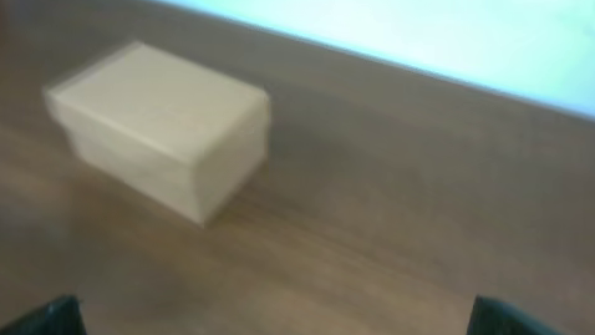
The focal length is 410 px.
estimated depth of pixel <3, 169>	0.476 metres
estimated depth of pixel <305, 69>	0.688 metres
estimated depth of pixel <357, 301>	0.400 metres
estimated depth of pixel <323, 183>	0.506 metres
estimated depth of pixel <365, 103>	0.631 metres
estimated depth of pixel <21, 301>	0.367 metres
